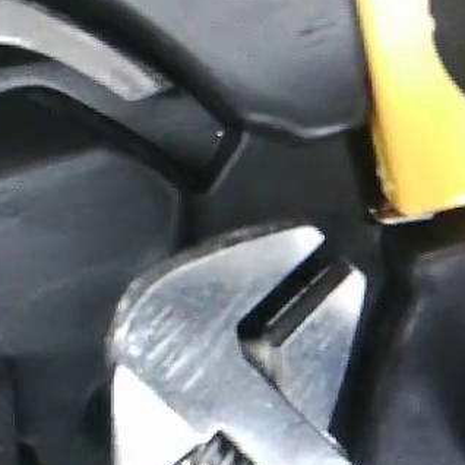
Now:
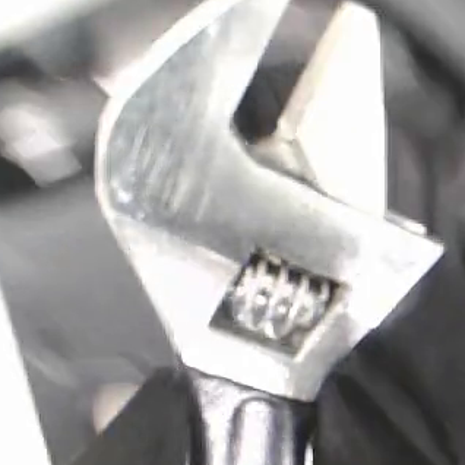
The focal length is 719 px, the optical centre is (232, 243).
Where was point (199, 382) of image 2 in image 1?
moved
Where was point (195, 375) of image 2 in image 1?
moved
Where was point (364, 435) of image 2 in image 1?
on the gripper
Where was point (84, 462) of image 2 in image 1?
on the gripper
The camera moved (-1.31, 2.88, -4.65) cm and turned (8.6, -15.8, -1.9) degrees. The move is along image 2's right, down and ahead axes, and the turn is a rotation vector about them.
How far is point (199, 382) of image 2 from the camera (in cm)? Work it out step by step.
Match in image 1: it moved, so can't triangulate
Depth ≈ 11.2 cm
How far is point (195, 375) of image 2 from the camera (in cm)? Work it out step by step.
Match in image 1: it moved, so can't triangulate
Depth ≈ 11.2 cm
